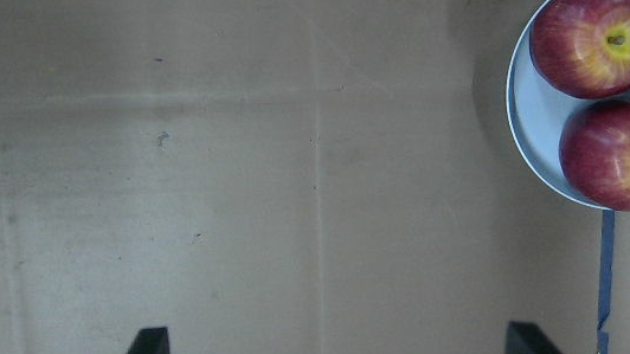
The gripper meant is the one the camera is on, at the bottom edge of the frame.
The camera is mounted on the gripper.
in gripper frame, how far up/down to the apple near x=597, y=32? 10.4 centimetres up
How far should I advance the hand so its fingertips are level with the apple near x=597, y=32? approx. 20.2 centimetres
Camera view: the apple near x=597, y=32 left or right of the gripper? right
